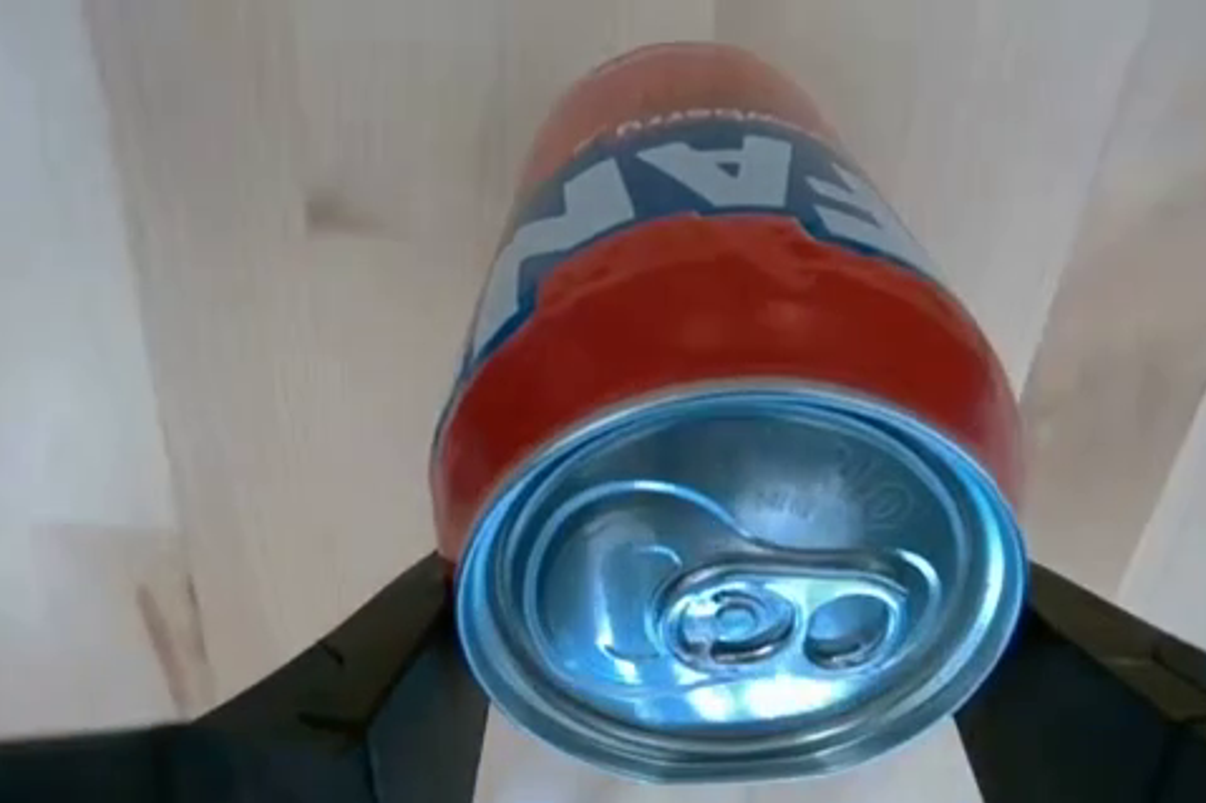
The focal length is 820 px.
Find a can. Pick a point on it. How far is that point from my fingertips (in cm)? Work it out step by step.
Where the fingertips would meet: pixel (711, 592), depth ~ 10.9 cm
Can: pixel (726, 444), depth ~ 7.1 cm
Forward = object depth - fingertip depth = 7.1 - 10.9 = -3.8 cm
Right of the fingertips ~ -0.2 cm
Down from the fingertips ~ -1.9 cm
Total distance = sqrt(forward**2 + right**2 + down**2) = sqrt((-3.8)**2 + (-0.2)**2 + (-1.9)**2) = 4.3 cm
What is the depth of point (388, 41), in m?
0.184
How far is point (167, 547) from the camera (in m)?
0.249
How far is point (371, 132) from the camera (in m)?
0.193
